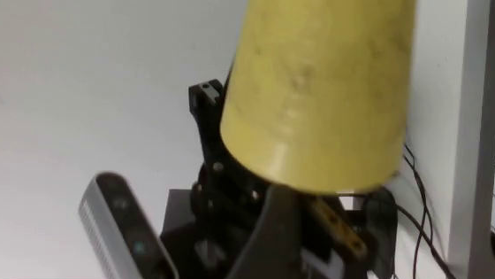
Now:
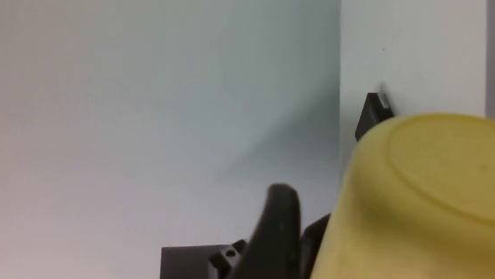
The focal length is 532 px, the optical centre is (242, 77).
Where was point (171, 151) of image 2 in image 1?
[176, 101]
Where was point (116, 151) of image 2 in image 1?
[125, 98]
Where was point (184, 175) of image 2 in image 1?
[187, 125]
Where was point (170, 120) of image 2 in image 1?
[176, 72]
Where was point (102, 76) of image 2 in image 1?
[115, 28]
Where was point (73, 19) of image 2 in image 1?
out of view
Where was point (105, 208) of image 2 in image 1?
[114, 150]
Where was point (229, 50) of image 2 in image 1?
[234, 10]
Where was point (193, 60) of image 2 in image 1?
[200, 18]
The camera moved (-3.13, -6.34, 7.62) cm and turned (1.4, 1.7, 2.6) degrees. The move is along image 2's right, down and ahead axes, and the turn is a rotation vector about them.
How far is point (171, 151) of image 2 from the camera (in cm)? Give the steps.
Match in image 1: (176, 101)
Lens distortion: small
With the camera's turn undone = (176, 101) rotated by (-1.4, -1.7, -2.6) degrees = (161, 118)
Parallax in y = 118 - 151 = -33 px
Pixels from centre = 118 - 77 = 41 px
Depth = (focal length * move down - pixels from centre * move ahead) / parallax = (532 * (-6.34) - 41 * 7.62) / (-33) = (-3372.88 - 312.42) / (-33) = -3685.3 / (-33) = 111.7 cm
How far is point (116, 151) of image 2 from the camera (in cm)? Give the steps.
Match in image 1: (125, 98)
Lens distortion: small
With the camera's turn undone = (125, 98) rotated by (-1.4, -1.7, -2.6) degrees = (110, 117)
Parallax in y = 117 - 151 = -34 px
Pixels from centre = 117 - 77 = 40 px
Depth = (focal length * move down - pixels from centre * move ahead) / parallax = (532 * (-6.34) - 40 * 7.62) / (-34) = (-3372.88 - 304.8) / (-34) = -3677.68 / (-34) = 108.2 cm
